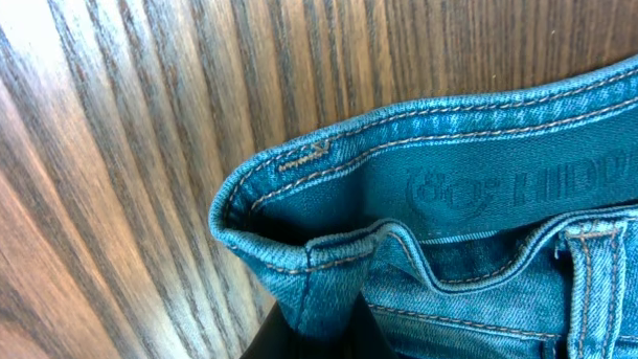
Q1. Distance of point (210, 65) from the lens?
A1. 7.4 cm

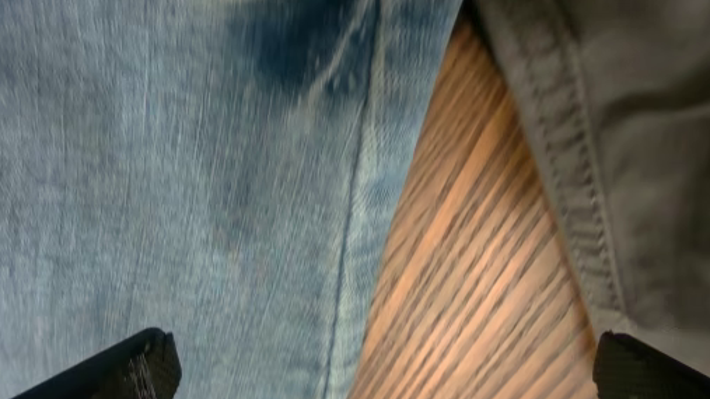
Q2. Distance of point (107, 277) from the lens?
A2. 12.4 cm

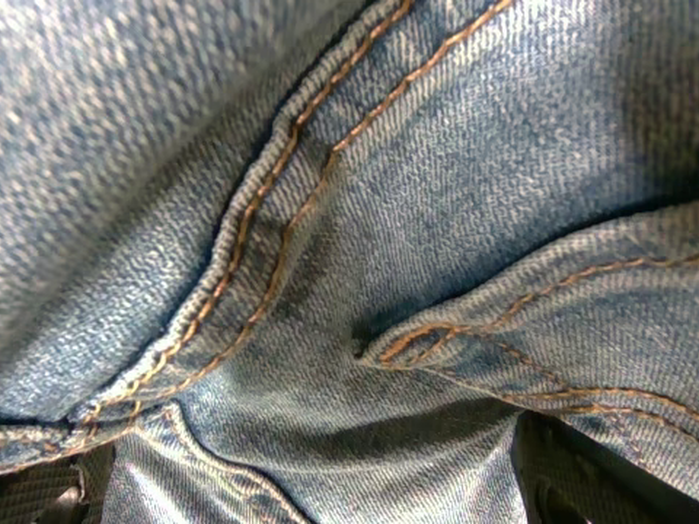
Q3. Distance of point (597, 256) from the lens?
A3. 7.6 cm

